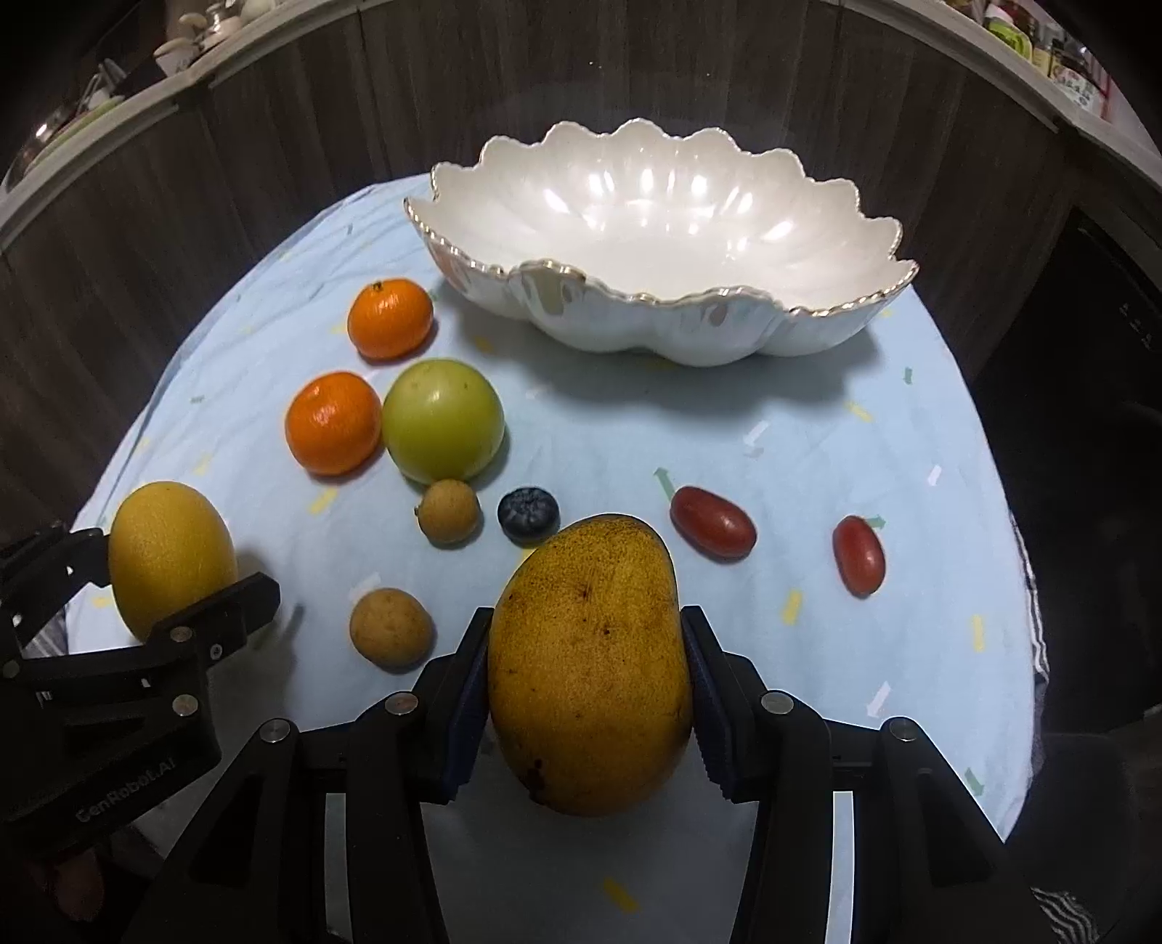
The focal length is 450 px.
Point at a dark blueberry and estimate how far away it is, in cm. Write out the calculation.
Location: (530, 515)
Edges: (500, 524), (557, 505)
Apparent size = sqrt((557 - 500)^2 + (524 - 505)^2) = 60 px
Real size ≈ 2.1 cm
Depth = focal length * real size / apparent size = 450 * 2.1 / 60 = 15.8 cm
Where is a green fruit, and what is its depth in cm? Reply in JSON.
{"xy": [441, 411], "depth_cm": 14.8}
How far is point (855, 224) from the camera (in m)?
0.211
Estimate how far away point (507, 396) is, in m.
0.198
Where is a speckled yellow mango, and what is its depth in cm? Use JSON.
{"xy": [587, 657], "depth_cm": 8.9}
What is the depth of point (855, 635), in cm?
13.7
